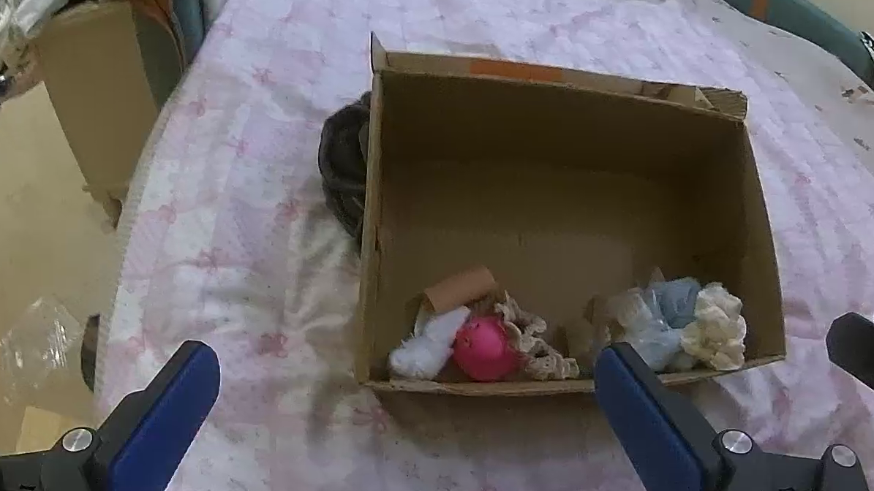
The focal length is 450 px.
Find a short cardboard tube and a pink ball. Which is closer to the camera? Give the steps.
Short cardboard tube: pixel (458, 288), depth ≈ 31.3 cm
Pink ball: pixel (486, 349), depth ≈ 27.3 cm
Comparison: 27.3 < 31.3
Closer to the camera: pink ball
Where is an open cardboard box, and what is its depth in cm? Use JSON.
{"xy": [566, 183], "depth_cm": 36.1}
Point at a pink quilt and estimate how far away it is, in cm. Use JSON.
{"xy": [281, 168], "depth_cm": 42.4}
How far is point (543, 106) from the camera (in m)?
0.288
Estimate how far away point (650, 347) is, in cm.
25.8
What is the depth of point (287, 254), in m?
0.357
